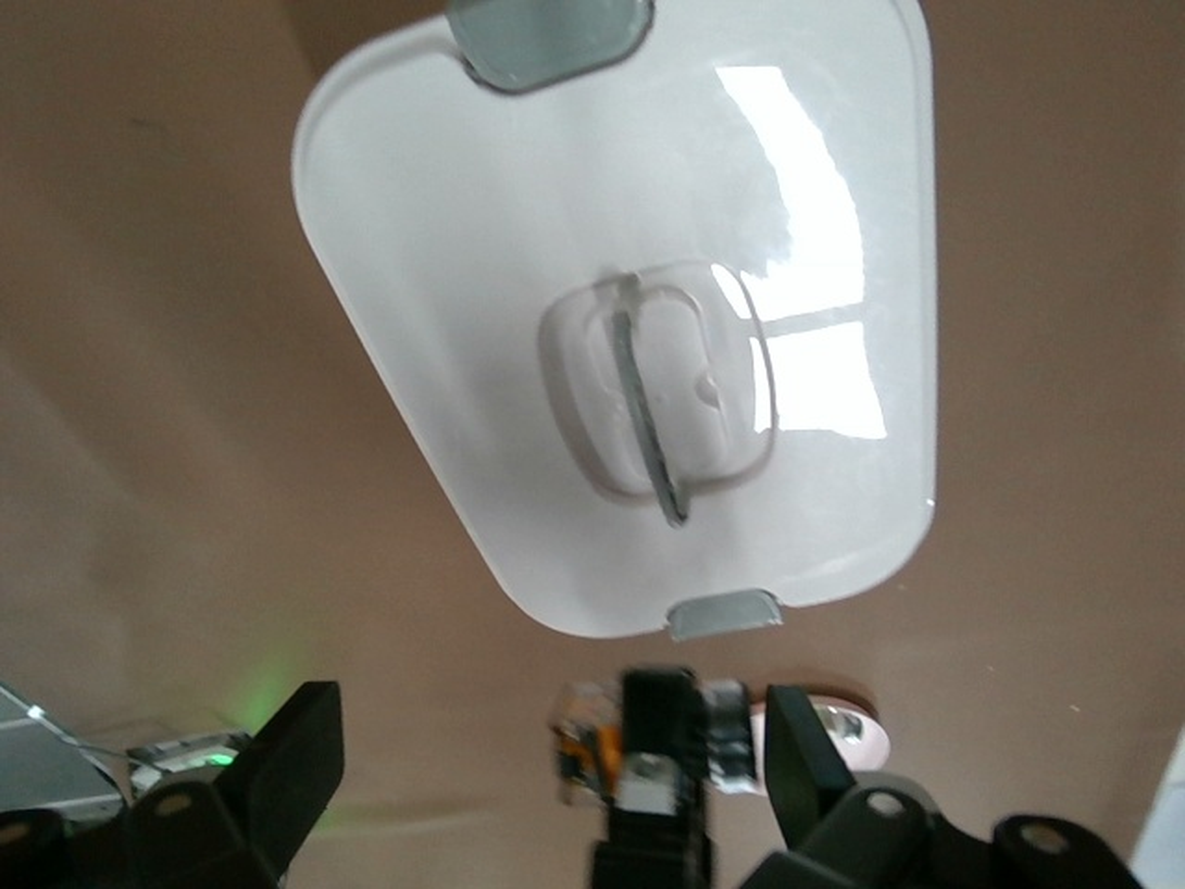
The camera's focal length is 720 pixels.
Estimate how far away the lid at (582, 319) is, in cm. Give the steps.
True size ~ 24.2 cm
Opposite edges: (354, 325), (933, 311)
Apparent size = sqrt((933 - 354)**2 + (325 - 311)**2) = 579 px
Depth = focal length * true size / apparent size = 720 * 24.2 / 579 = 30.1 cm
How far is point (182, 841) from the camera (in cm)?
9.5
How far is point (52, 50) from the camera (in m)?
0.38
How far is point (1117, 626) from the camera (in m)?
0.66
